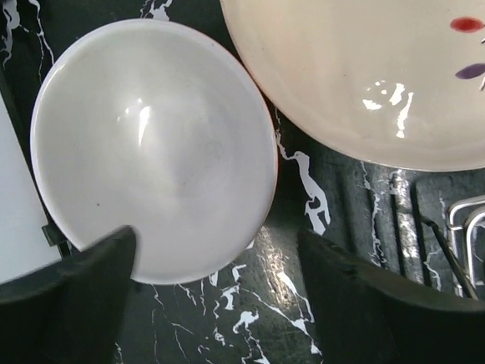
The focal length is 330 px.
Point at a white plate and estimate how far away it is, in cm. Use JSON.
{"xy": [154, 140], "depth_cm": 18.5}
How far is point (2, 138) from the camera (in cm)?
18.4
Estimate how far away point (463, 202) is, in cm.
17.0
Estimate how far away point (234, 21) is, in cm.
16.2
